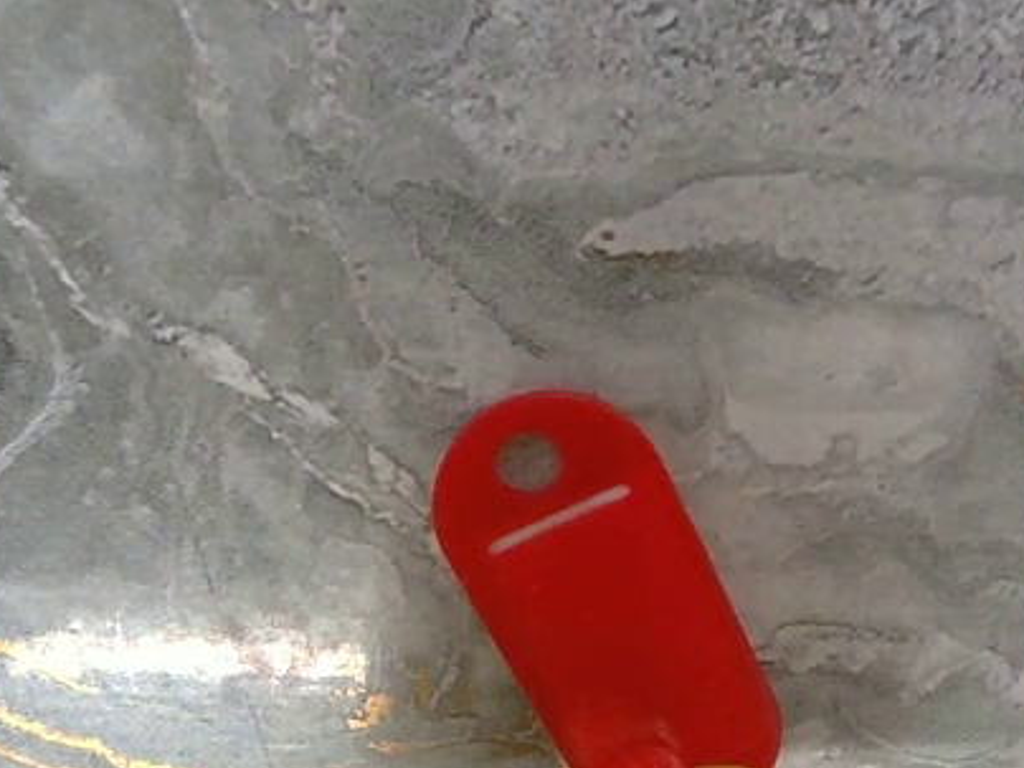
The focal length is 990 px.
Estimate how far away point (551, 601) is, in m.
0.090
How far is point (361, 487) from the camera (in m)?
0.092
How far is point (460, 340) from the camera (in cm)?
8.8
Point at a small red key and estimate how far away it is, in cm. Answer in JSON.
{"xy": [589, 576], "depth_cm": 8.9}
